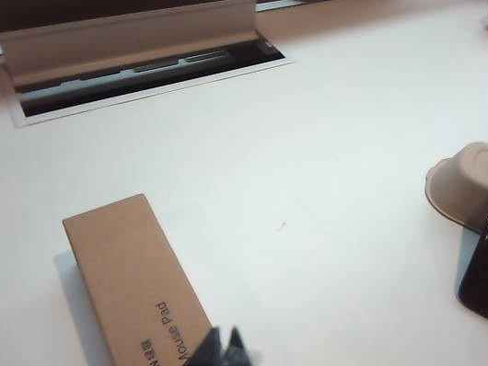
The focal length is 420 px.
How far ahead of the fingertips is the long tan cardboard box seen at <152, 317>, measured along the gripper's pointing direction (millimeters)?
141 mm.

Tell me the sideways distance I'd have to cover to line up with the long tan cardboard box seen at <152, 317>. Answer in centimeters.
7.1 cm to the left to line up with the long tan cardboard box seen at <152, 317>.

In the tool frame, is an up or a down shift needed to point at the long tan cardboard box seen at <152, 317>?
For pointing at the long tan cardboard box seen at <152, 317>, the required vertical shift in the gripper's own frame is down.

